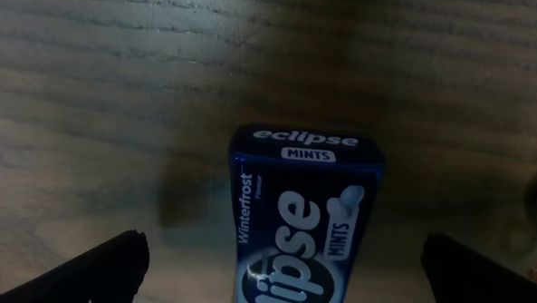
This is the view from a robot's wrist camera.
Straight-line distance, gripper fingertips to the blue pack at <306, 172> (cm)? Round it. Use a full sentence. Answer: Right now, the blue pack at <306, 172> is 4 centimeters from the gripper tips.
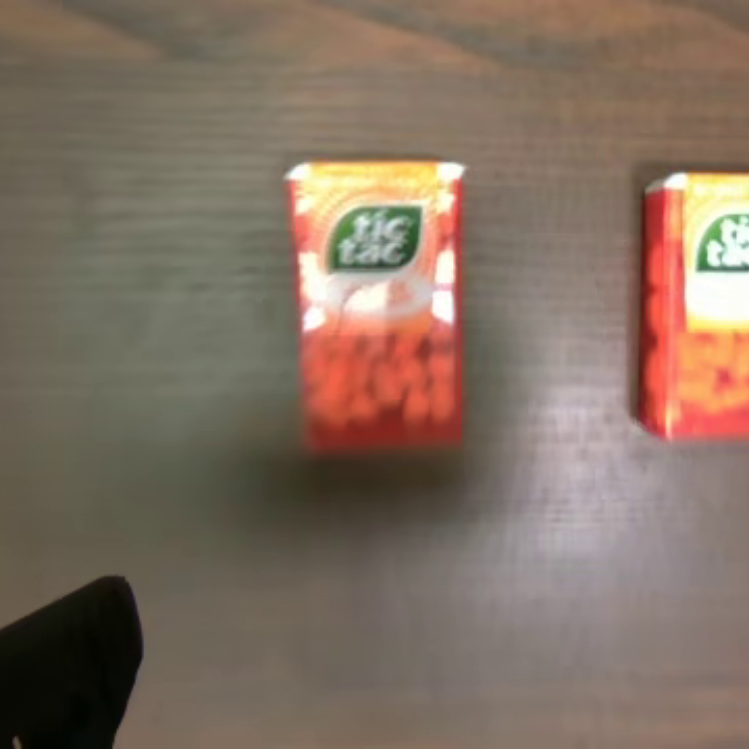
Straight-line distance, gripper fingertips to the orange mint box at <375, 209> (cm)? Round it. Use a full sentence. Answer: Right now, the orange mint box at <375, 209> is 9 centimeters from the gripper tips.
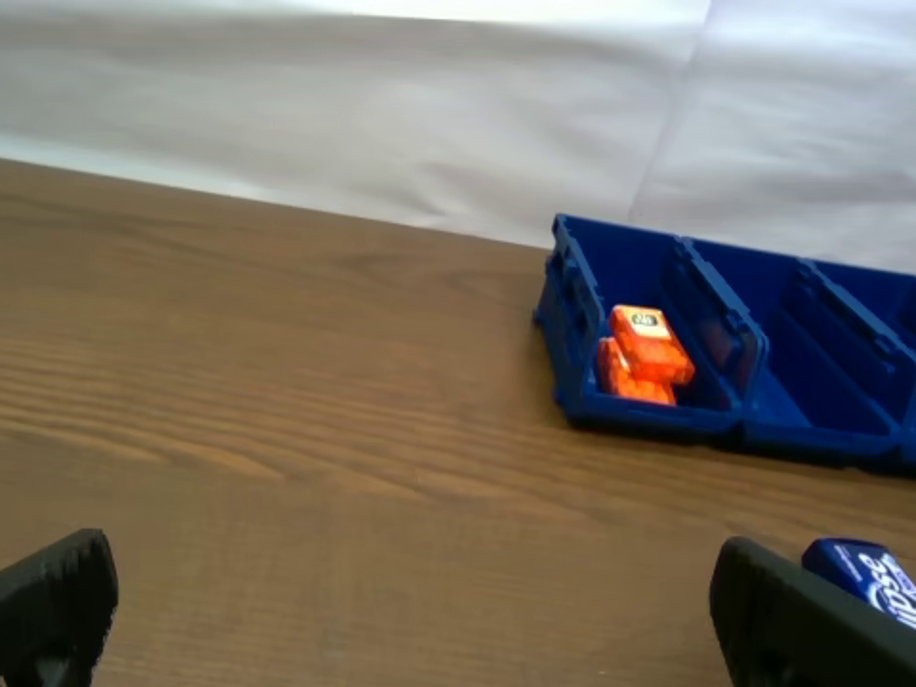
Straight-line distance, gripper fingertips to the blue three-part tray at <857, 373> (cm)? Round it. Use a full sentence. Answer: Right now, the blue three-part tray at <857, 373> is 42 centimeters from the gripper tips.
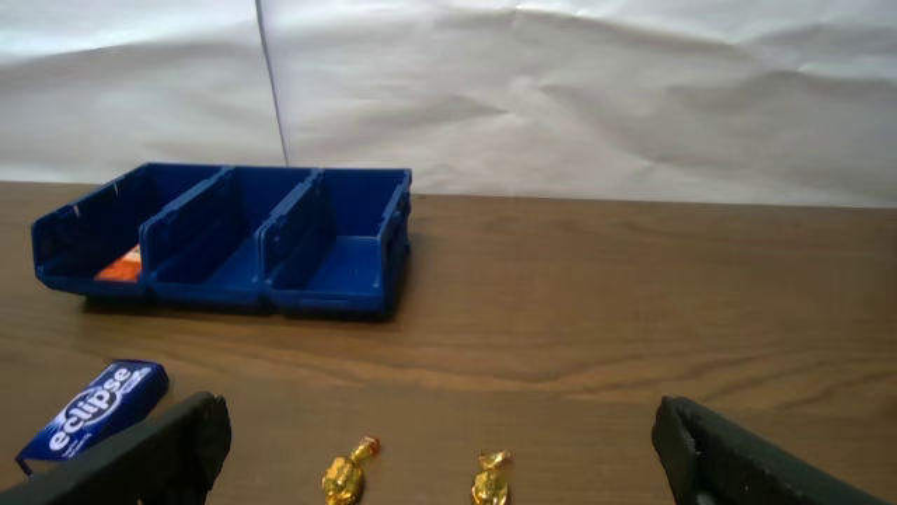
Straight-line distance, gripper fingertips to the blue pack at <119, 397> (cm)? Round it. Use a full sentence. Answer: Right now, the blue pack at <119, 397> is 28 centimeters from the gripper tips.
